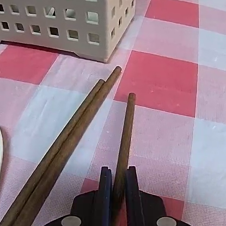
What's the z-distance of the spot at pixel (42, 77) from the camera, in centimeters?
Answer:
18.0
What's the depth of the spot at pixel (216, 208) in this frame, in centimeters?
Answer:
12.0
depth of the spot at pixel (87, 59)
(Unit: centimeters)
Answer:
19.2
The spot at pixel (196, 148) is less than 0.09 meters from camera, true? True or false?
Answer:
false
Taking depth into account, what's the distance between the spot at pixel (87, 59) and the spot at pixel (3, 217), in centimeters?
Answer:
13.2
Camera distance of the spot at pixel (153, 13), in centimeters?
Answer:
23.9
